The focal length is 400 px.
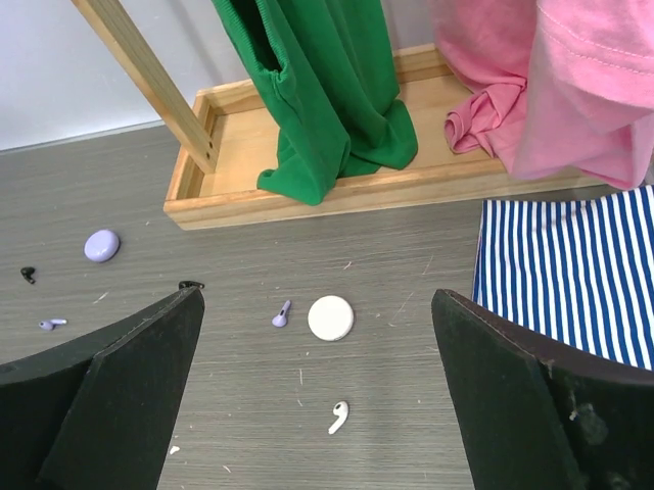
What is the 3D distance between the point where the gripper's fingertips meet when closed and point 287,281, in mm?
337

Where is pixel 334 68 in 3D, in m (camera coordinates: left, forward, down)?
(-0.012, 0.370, -0.168)

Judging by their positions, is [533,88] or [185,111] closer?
[533,88]

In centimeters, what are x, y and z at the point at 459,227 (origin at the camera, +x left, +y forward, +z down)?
(-15.8, 46.1, -2.6)

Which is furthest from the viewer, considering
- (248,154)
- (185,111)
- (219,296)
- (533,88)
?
(248,154)

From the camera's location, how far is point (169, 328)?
0.121 metres

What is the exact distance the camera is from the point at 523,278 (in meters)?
0.400

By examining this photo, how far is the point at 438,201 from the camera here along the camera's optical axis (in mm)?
482

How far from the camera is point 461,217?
46.6 centimetres

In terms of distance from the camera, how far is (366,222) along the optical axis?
0.496m

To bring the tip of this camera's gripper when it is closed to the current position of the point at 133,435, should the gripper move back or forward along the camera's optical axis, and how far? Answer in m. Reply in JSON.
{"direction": "back", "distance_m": 0.051}

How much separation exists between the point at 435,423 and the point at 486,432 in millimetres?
299

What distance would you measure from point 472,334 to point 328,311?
326mm

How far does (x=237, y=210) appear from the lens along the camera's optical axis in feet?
1.688

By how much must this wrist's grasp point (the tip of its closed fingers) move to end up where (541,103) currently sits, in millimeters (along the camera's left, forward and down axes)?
(-172, 158, -131)

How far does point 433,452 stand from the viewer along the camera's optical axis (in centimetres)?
36.0

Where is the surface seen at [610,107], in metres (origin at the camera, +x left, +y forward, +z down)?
(-0.160, 0.219, -0.079)

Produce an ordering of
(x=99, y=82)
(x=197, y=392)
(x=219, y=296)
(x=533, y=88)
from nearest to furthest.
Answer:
1. (x=533, y=88)
2. (x=197, y=392)
3. (x=219, y=296)
4. (x=99, y=82)

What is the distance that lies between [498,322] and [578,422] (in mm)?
43

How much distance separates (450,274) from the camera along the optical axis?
0.437 m

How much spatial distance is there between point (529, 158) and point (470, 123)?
143 mm

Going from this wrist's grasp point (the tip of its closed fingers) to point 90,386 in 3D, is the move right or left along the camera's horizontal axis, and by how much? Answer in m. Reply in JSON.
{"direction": "left", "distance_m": 0.044}

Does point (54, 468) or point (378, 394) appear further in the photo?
point (378, 394)

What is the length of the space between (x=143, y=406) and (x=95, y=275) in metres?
0.536

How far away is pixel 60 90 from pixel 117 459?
784 millimetres

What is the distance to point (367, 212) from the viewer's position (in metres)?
0.502
